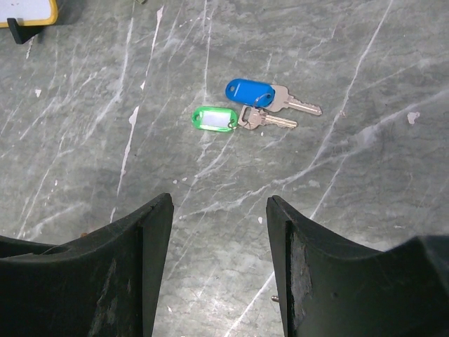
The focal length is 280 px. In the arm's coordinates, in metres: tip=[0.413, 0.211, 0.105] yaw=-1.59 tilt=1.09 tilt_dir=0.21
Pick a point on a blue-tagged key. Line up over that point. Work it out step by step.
Blue-tagged key: pixel (249, 92)
Where the gripper would land: (270, 202)
Gap right in the image ~ -0.015 m
Gap up in the image ~ 0.099 m
Image right, in the arm's axes = (cos(yaw), sin(yaw)) = (cos(-1.59), sin(-1.59)) = (-0.019, -1.000)
Image up, in the arm's axes = (-sin(yaw), cos(yaw)) = (1.000, -0.019)
Move = gap right * image right + gap up * image up = -0.015 * (-0.019, -1.000) + 0.099 * (1.000, -0.019) = (0.099, 0.013) m
Goal = tip + move = (0.413, 0.211) + (0.099, 0.013) = (0.512, 0.224) m
Length of the move = sqrt(0.099**2 + 0.013**2) = 0.100 m
Lined up before the move (within 0.02 m)? 0.100 >= 0.02, so no
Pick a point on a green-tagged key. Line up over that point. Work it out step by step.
Green-tagged key: pixel (215, 118)
Where the gripper would land: (270, 202)
Gap right in the image ~ -0.050 m
Gap up in the image ~ 0.079 m
Image right, in the arm's axes = (cos(yaw), sin(yaw)) = (cos(-1.59), sin(-1.59)) = (-0.019, -1.000)
Image up, in the arm's axes = (-sin(yaw), cos(yaw)) = (1.000, -0.019)
Move = gap right * image right + gap up * image up = -0.050 * (-0.019, -1.000) + 0.079 * (1.000, -0.019) = (0.080, 0.048) m
Goal = tip + move = (0.413, 0.211) + (0.080, 0.048) = (0.493, 0.259) m
Length of the move = sqrt(0.080**2 + 0.048**2) = 0.093 m
Lined up before the move (within 0.02 m)? 0.093 >= 0.02, so no
